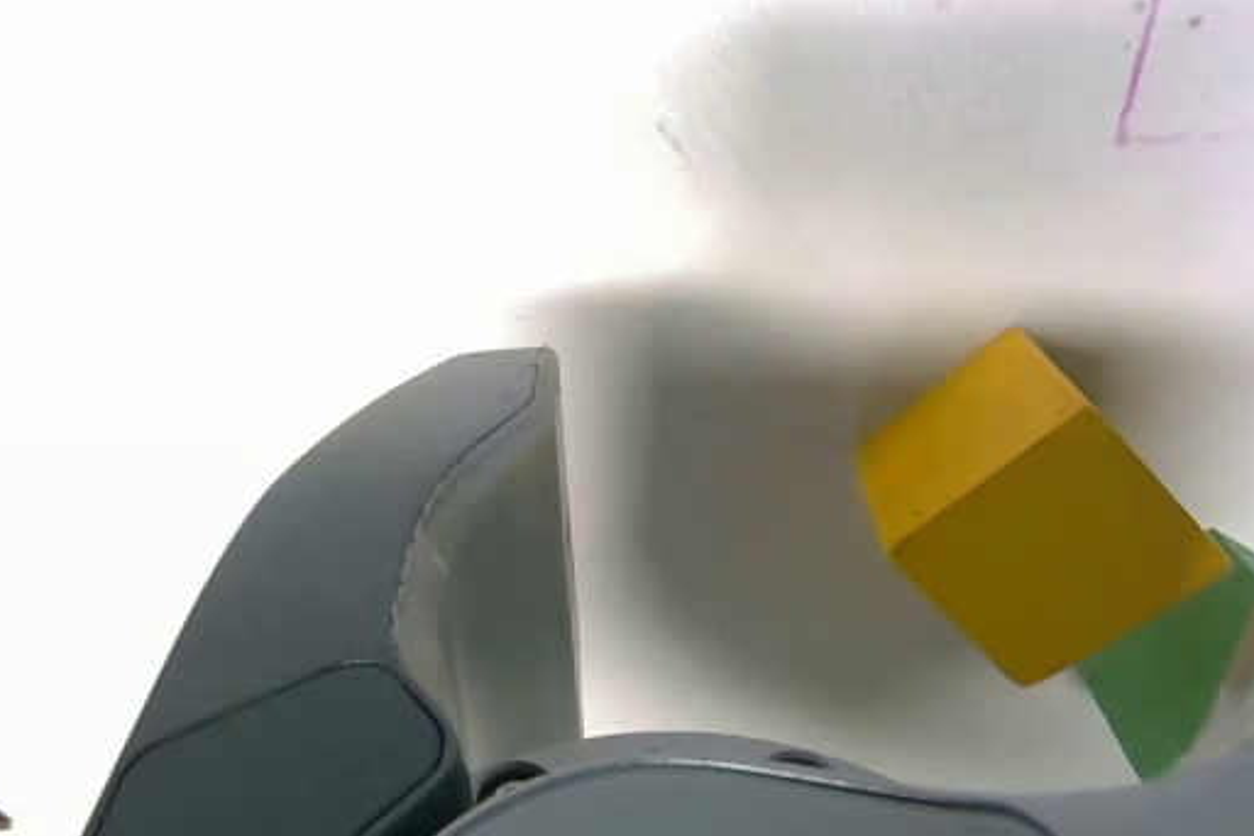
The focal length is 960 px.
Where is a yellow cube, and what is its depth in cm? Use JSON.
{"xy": [1032, 509], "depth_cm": 15.3}
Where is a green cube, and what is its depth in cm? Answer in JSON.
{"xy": [1169, 678], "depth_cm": 18.4}
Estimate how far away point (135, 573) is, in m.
0.238
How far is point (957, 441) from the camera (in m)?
0.167
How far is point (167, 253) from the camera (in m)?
0.199
